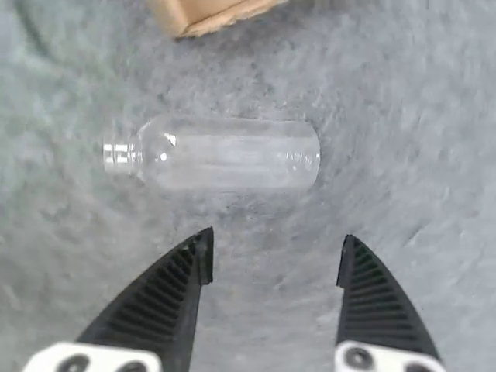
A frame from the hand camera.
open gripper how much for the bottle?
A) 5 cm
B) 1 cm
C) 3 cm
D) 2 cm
A) 5 cm
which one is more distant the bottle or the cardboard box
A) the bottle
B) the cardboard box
A) the bottle
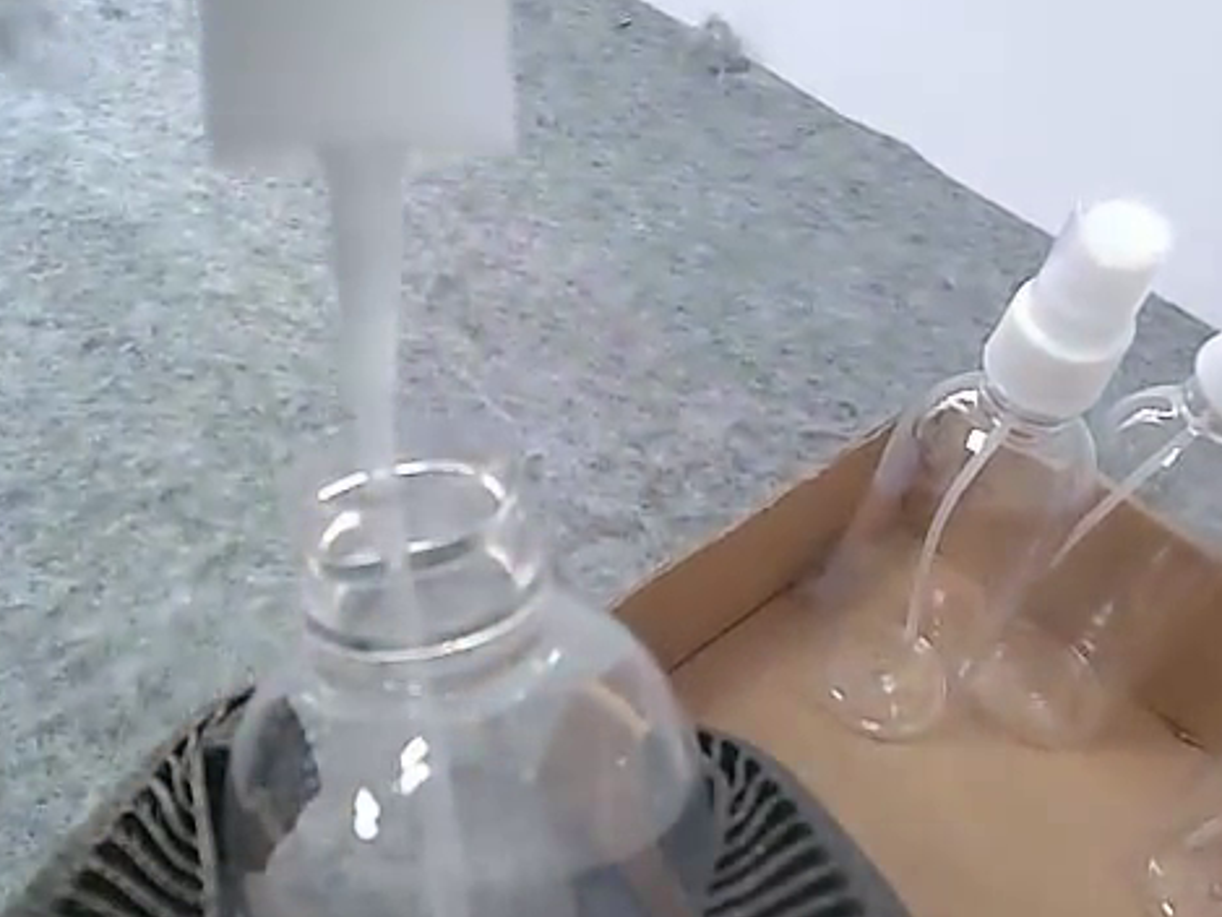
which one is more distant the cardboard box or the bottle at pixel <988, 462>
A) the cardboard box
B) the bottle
A) the cardboard box
